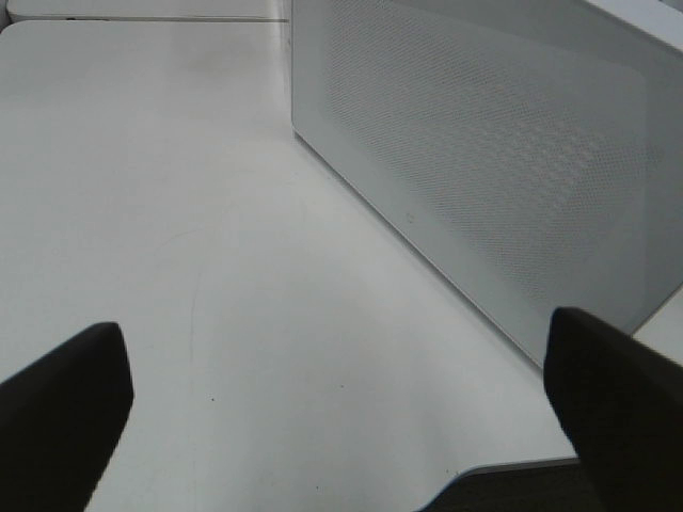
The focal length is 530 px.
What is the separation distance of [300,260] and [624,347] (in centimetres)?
35.6

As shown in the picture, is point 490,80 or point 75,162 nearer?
point 490,80

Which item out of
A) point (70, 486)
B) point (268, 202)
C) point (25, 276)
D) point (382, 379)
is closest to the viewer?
point (70, 486)

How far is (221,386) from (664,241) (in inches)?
11.22

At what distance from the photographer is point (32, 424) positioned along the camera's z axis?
0.09 meters

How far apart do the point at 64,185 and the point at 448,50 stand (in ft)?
1.18

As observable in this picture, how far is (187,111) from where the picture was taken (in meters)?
0.56

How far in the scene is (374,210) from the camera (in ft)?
1.60

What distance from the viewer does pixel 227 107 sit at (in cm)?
57.0

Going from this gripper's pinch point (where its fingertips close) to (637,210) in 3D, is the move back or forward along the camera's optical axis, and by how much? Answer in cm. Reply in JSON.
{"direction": "forward", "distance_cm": 14.2}

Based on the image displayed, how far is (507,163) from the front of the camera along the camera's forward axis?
1.051 feet

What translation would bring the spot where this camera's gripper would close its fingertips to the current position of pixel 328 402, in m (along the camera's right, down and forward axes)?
(-0.008, 0.087, 0.248)

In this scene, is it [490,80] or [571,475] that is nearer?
[490,80]

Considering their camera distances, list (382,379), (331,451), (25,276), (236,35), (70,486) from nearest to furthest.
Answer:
(70,486) < (331,451) < (382,379) < (25,276) < (236,35)

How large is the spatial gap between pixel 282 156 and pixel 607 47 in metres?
0.34

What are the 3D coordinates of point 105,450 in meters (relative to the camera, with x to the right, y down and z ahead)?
(-0.048, 0.045, 0.110)

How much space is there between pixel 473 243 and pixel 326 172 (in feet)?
0.61

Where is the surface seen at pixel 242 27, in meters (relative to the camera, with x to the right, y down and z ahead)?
(-0.123, -0.262, 0.674)

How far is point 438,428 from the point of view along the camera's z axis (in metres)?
0.36

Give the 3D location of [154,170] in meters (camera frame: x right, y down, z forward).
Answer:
(-0.176, -0.059, 0.502)

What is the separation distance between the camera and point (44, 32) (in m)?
0.64

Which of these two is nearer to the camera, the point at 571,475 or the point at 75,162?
the point at 571,475

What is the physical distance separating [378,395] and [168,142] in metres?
0.32

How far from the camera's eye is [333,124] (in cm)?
46.8

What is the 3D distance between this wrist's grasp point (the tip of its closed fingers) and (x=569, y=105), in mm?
212

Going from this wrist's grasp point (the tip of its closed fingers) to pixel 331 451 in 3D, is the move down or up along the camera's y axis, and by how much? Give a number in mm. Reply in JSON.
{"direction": "down", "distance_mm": 112}

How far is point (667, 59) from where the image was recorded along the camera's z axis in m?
0.22
